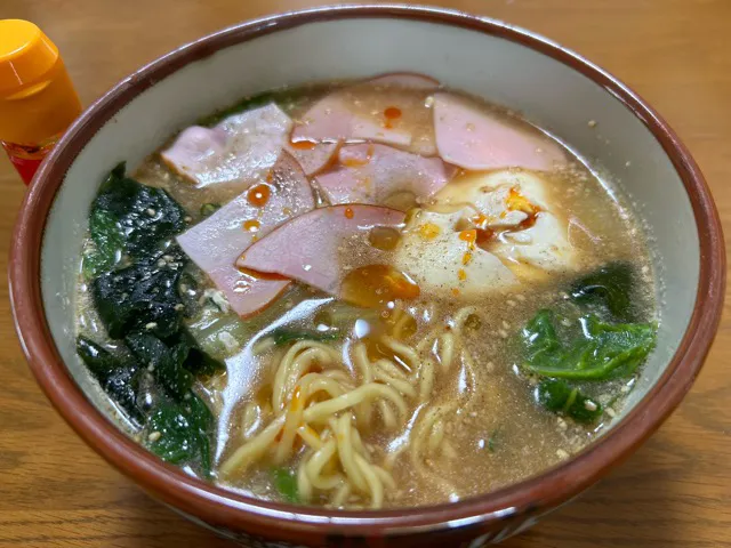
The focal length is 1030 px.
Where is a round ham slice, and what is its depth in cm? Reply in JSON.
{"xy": [320, 244], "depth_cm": 28.7}
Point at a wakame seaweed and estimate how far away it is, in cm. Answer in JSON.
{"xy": [147, 319], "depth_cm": 26.9}
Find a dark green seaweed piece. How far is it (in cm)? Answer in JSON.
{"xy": [585, 348], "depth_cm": 26.5}
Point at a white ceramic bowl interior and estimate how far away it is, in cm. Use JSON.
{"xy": [366, 58], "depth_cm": 33.1}
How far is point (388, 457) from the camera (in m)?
0.250
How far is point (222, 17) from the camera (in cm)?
40.1
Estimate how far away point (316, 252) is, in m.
0.285
